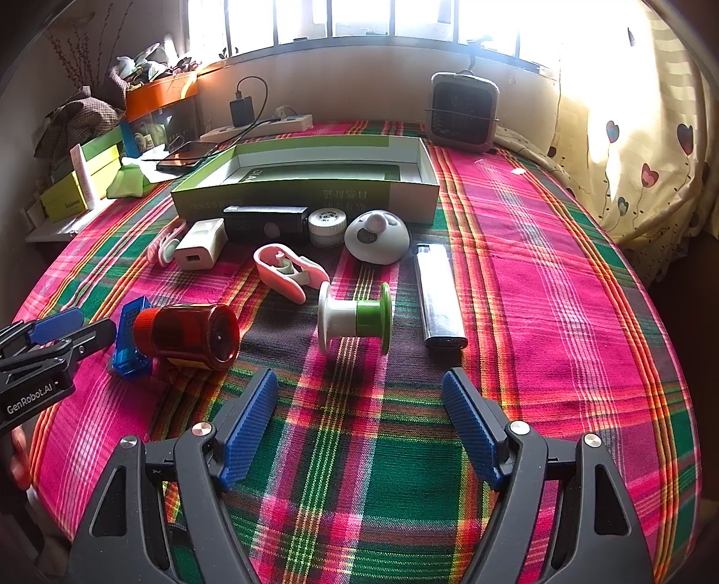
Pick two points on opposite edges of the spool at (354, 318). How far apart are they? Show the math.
Real size ≈ 3.0 cm
Edges: (317, 318), (391, 318)
Size in pixels = 391 - 317 = 74 px
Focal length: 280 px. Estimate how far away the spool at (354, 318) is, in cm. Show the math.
Distance from the camera = focal length × real size / size in pixels = 280 × 3.0 / 74 = 11.4 cm
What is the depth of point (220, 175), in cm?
28.1
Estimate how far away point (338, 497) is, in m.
0.09
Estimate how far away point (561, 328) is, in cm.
13.8
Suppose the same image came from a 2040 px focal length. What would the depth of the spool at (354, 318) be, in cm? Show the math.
Distance from the camera = focal length × real size / size in pixels = 2040 × 3.0 / 74 = 82.7 cm
